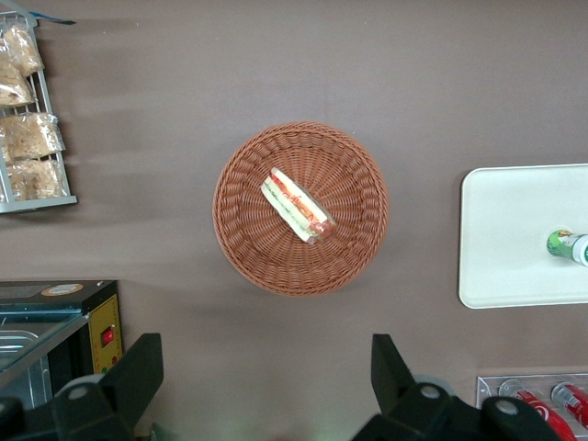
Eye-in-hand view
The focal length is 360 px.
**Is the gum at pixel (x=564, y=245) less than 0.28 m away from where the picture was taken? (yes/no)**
no

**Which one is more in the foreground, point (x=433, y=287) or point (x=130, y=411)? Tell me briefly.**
Point (x=130, y=411) is closer.

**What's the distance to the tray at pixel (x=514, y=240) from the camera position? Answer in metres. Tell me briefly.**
The camera is 0.637 m from the tray at pixel (x=514, y=240).

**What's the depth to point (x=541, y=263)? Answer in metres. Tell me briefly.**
The camera is 0.645 m from point (x=541, y=263).

